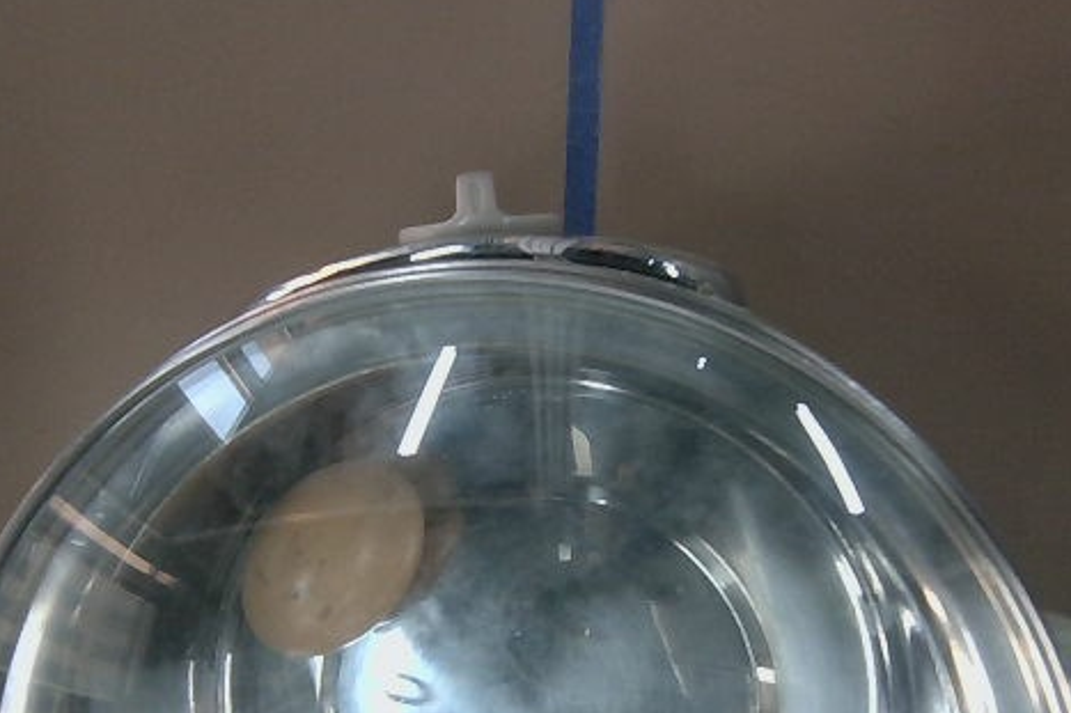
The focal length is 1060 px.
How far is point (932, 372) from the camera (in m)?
0.326
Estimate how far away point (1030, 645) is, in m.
0.204
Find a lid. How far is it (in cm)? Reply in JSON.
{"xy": [498, 500], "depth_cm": 29.4}
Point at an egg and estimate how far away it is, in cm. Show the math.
Location: (333, 555)
Edge pixels: (257, 635), (409, 483)
Size in the image = sqrt((409 - 257)^2 + (635 - 483)^2) = 215 px
Actual size: about 5.6 cm
Depth = focal length * actual size / size in the image = 1060 * 5.6 / 215 = 27.6 cm
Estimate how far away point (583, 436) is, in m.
0.274
